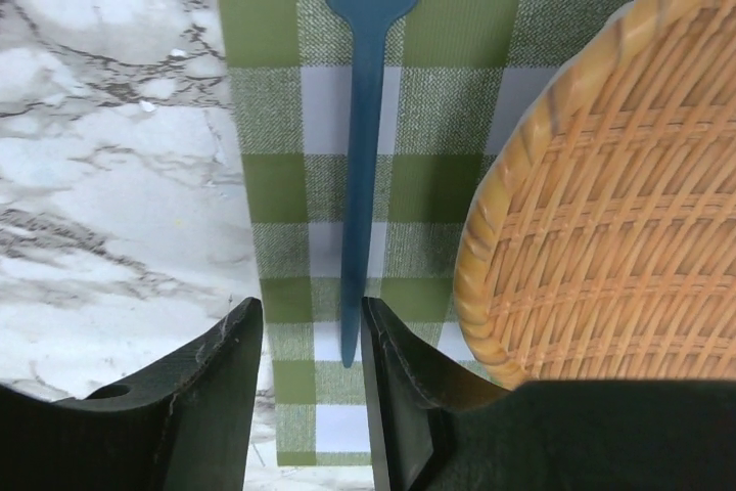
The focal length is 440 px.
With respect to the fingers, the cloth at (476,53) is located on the right.
